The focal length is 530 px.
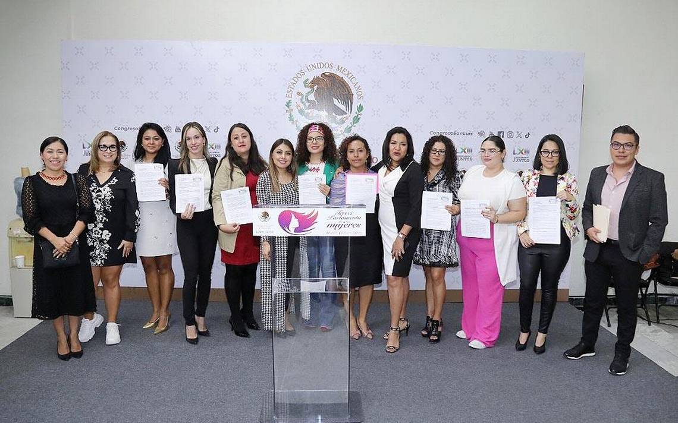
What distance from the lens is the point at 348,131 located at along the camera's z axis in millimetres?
5258

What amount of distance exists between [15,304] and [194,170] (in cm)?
236

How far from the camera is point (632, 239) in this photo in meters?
3.64

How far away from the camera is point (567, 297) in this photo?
5.67 meters

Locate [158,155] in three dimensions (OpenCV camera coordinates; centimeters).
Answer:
(-146, -45, 431)

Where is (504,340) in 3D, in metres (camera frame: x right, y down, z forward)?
(1.38, 1.08, 4.48)

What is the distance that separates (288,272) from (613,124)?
4370 millimetres

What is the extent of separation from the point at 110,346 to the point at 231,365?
1.07 metres

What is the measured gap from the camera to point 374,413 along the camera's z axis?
127 inches

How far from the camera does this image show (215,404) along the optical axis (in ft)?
10.8

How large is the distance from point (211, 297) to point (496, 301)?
2885mm

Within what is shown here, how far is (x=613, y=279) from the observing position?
3854mm

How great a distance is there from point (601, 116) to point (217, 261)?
171 inches

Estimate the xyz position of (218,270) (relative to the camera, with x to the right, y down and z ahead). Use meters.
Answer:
(-1.23, 0.60, 5.47)

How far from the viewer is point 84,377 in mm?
3646

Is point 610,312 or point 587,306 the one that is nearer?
point 587,306

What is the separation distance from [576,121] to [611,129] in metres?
0.70

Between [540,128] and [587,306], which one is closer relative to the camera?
[587,306]

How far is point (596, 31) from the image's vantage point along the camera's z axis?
18.5 ft

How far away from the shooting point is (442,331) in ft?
15.4

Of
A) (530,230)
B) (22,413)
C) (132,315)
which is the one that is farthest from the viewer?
(132,315)

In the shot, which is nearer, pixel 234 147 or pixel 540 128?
pixel 234 147

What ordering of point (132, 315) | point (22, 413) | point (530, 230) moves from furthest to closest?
point (132, 315), point (530, 230), point (22, 413)
